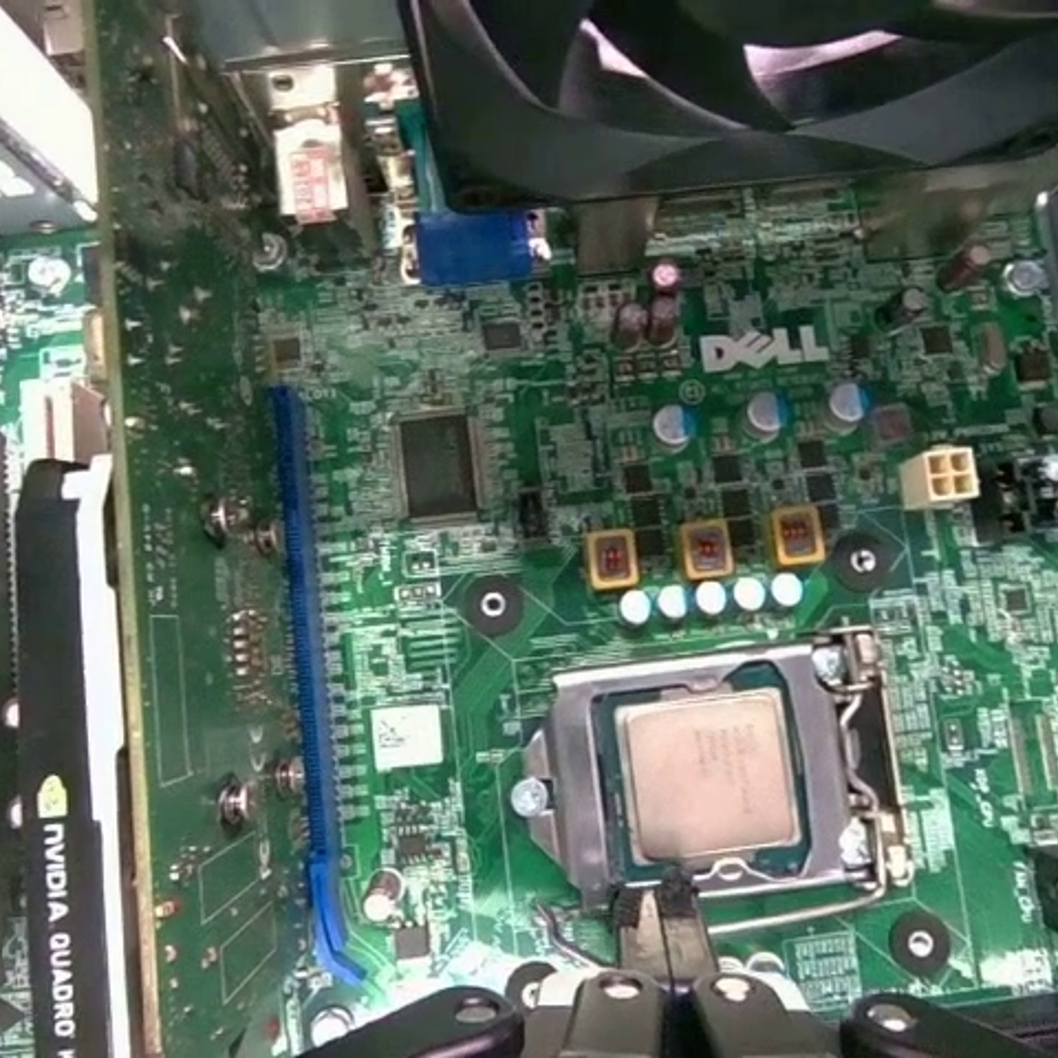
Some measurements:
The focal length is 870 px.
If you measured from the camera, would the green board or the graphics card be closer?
The graphics card is nearer.

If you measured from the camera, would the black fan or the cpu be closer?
The black fan is nearer.

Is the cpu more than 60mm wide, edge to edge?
No

